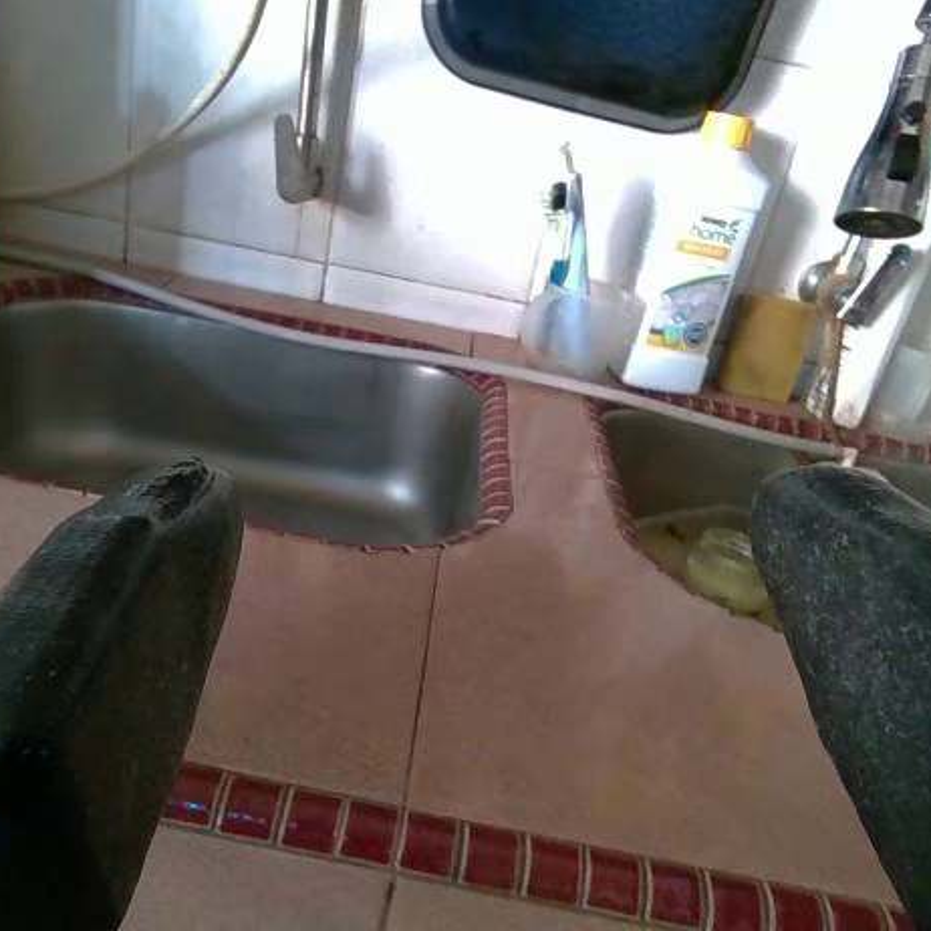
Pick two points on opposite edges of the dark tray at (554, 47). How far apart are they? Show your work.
True span ~ 24.8 cm
Endpoints: (434, 47), (754, 47)
Apparent span = 754 - 434 = 320 px
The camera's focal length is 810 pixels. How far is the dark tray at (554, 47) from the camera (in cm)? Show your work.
Distance from the camera = focal length * true span / apparent span = 810 * 24.8 / 320 = 62.8 cm
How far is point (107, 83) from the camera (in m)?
0.70
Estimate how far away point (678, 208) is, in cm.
64.3
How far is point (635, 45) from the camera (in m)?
0.62
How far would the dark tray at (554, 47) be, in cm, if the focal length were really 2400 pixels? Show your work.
Distance from the camera = focal length * true span / apparent span = 2400 * 24.8 / 320 = 186.0 cm
